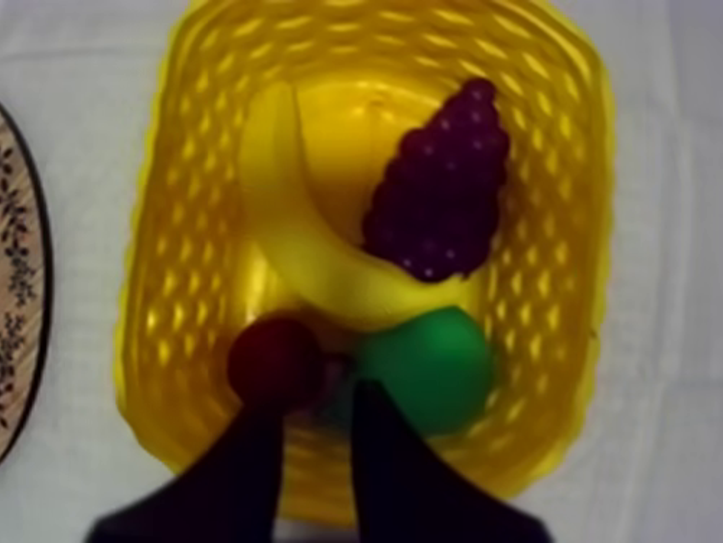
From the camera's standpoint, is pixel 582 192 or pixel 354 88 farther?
pixel 354 88

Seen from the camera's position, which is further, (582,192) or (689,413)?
(689,413)

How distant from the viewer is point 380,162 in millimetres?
304

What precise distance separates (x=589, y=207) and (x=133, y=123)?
0.825 feet

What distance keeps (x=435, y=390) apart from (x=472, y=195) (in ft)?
0.30

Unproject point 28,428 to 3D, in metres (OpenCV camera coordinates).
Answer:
(-0.205, 0.097, 0.293)

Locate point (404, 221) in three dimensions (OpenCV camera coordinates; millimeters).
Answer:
(20, -23, 262)

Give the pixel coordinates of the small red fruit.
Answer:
(276, 361)

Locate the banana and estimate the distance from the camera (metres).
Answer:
(283, 202), 0.279 metres

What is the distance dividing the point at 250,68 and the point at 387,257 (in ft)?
0.38

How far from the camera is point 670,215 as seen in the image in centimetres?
31.5

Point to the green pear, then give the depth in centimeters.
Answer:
[430,374], 24.6 centimeters

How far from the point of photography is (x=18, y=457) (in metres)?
0.29

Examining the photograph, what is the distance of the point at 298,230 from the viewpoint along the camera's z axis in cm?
27.9

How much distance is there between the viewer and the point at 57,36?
30.4 centimetres

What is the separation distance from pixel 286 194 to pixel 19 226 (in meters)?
0.16

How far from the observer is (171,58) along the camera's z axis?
19.7cm

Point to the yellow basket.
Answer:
[172, 289]

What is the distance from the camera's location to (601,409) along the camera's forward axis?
0.31 m

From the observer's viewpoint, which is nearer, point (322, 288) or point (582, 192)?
point (582, 192)

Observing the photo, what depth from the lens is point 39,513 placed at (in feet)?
0.95
